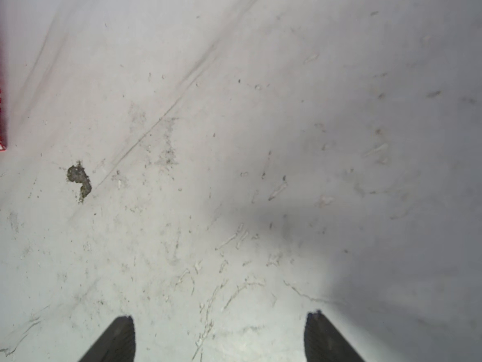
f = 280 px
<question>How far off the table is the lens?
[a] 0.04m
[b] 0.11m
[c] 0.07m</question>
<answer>b</answer>
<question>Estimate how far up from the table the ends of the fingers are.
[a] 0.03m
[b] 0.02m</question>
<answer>a</answer>
